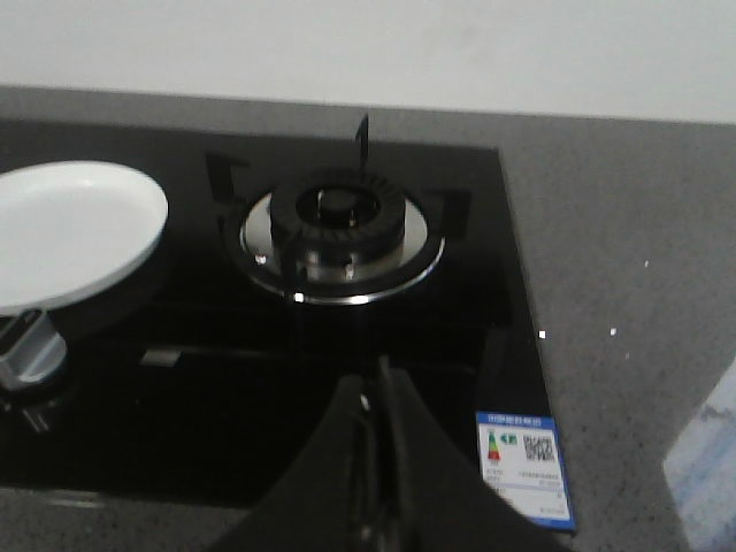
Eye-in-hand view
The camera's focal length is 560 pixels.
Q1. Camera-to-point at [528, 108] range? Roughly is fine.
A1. about 27 in

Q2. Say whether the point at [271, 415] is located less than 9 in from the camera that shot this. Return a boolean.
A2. false

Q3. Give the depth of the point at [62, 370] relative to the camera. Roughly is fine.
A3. about 14 in

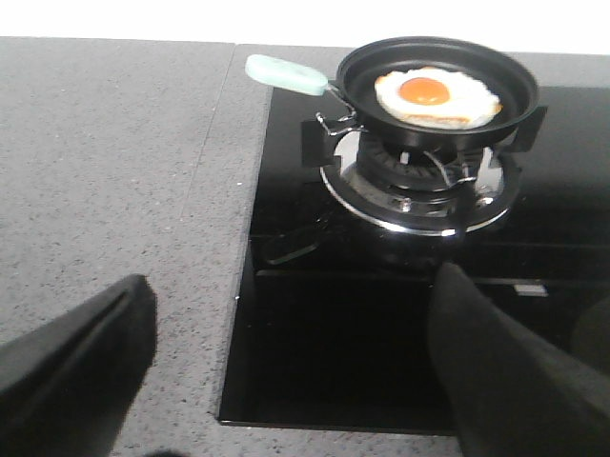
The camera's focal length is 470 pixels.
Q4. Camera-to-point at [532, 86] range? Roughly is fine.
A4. about 15 in

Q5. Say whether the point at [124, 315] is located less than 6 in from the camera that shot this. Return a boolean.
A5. true

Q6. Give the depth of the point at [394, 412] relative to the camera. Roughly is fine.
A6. about 11 in

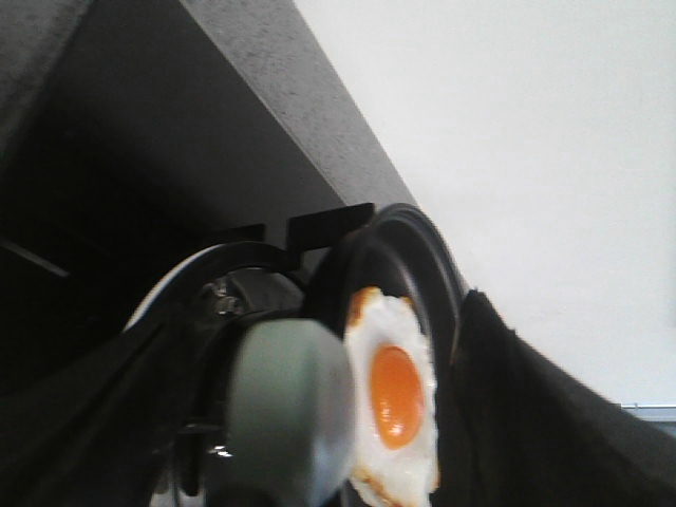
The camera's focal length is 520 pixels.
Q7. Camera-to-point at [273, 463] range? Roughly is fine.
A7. about 4 in

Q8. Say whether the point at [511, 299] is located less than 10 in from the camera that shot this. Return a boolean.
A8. false

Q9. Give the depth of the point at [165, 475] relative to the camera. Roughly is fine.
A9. about 7 in

